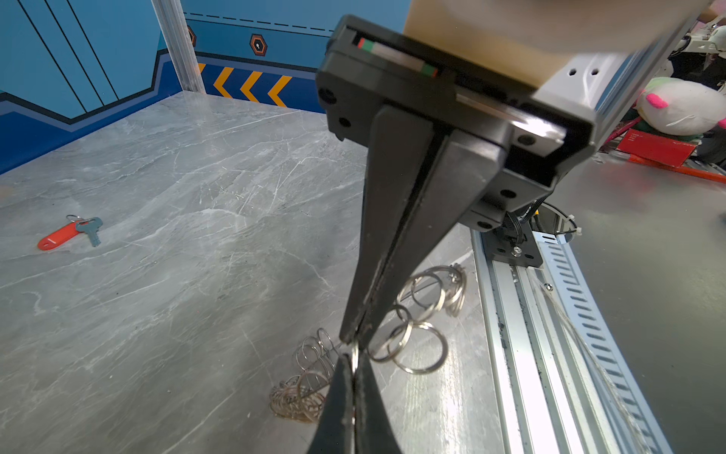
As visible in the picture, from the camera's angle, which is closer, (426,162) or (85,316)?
(426,162)

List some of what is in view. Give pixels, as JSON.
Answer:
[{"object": "keyring", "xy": [418, 345]}]

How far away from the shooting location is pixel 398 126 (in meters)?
0.09

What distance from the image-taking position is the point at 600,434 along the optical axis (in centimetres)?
21.1

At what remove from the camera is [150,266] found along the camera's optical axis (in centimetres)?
29.0

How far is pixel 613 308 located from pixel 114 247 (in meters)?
0.59

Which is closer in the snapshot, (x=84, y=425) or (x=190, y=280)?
(x=84, y=425)

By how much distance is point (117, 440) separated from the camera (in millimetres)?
186

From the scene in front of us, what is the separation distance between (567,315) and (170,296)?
433 millimetres

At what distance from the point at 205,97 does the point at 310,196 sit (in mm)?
468

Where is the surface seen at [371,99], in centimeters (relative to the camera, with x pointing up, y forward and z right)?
(4.1, 9.1, 0.6)

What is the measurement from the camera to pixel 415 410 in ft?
0.70

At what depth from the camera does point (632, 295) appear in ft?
1.01

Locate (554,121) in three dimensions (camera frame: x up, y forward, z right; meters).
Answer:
(0.033, 0.090, 0.071)

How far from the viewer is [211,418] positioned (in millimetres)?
199

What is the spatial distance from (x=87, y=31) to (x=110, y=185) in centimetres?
34.3

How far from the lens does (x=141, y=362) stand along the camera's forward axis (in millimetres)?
222

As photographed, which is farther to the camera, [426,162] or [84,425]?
[84,425]
